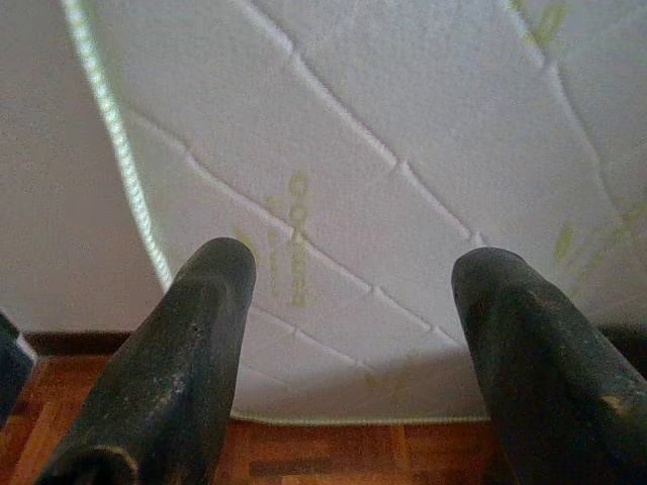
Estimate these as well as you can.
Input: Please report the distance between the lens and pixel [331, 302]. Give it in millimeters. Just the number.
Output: 414
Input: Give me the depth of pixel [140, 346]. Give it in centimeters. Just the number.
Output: 6.3
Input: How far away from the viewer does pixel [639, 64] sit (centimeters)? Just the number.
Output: 24.3
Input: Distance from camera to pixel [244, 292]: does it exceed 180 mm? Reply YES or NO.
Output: NO
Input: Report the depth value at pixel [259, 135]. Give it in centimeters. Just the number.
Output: 27.6
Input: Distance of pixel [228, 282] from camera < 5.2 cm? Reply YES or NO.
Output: NO
